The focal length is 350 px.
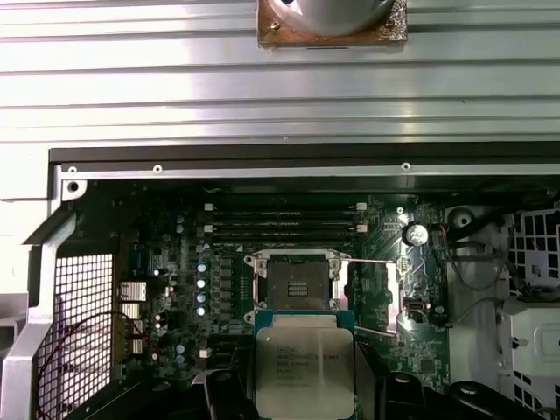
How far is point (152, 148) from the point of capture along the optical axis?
0.194 m

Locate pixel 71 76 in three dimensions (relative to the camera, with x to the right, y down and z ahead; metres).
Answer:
(-0.227, -0.150, 0.372)

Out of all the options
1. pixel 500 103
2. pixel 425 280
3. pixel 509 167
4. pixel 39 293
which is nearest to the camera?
pixel 509 167

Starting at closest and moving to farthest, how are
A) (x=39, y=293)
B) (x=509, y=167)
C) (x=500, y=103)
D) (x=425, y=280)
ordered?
(x=509, y=167)
(x=39, y=293)
(x=425, y=280)
(x=500, y=103)

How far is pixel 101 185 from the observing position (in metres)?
0.233

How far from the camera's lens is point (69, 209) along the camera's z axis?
0.206 metres

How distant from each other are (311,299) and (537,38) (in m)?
0.356

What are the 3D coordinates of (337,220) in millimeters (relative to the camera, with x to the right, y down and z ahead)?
(55, 6, 333)

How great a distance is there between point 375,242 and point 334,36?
21.8 cm

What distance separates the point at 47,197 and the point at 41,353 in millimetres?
99

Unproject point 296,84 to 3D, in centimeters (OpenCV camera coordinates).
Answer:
(1.7, -13.6, 36.2)

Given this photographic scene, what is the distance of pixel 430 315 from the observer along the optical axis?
326 millimetres

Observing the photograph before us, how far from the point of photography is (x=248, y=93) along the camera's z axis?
1.192 ft

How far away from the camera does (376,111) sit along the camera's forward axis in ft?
1.172

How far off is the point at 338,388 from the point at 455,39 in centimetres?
37.4

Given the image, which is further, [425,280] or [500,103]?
[500,103]

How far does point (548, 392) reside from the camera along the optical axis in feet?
0.927

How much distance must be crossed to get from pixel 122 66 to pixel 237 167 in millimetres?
267

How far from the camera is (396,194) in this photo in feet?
1.101

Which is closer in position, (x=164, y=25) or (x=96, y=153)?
(x=96, y=153)

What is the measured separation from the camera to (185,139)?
0.361 meters

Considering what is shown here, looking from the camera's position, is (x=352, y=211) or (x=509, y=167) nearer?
(x=509, y=167)

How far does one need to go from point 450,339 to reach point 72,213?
33.8 cm
